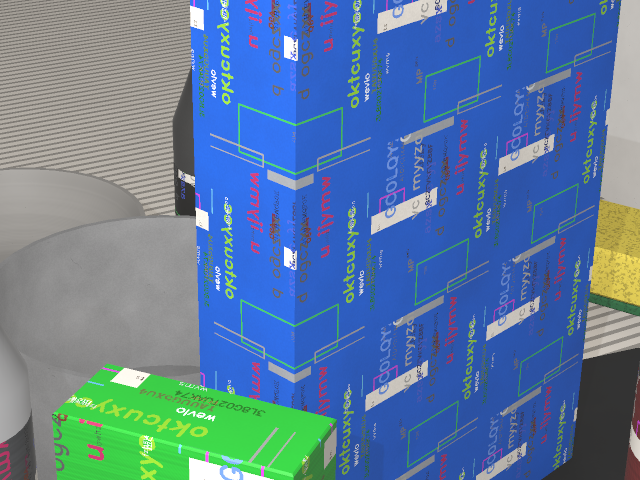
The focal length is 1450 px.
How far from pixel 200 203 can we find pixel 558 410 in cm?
25.1

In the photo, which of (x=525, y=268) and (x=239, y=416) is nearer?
(x=239, y=416)

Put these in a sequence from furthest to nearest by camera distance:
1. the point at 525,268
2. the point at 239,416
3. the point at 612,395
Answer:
the point at 612,395, the point at 525,268, the point at 239,416

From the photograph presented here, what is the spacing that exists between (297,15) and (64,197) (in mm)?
501

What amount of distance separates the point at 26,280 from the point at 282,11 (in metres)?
0.308

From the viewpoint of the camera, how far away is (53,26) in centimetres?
137.8

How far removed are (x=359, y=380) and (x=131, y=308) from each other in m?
0.247

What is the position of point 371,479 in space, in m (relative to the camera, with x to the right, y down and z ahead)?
(0.022, 0.101, 0.614)

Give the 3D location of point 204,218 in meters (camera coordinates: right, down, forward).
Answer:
(-0.045, -0.008, 0.560)

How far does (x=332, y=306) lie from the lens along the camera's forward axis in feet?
1.823

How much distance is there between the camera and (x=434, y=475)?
25.66 inches

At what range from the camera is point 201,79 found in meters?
0.535

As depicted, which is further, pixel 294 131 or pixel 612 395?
pixel 612 395

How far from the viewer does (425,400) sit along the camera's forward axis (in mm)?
626

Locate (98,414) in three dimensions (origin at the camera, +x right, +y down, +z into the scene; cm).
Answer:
(-7.6, 6.0, 49.9)

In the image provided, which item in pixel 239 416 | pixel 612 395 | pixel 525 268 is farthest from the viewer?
pixel 612 395

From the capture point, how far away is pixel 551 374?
0.703 metres

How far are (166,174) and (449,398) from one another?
18.73 inches

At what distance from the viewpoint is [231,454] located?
0.479 meters

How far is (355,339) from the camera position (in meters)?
0.574

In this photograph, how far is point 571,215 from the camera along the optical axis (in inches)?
26.30

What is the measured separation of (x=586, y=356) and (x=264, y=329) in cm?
33.7
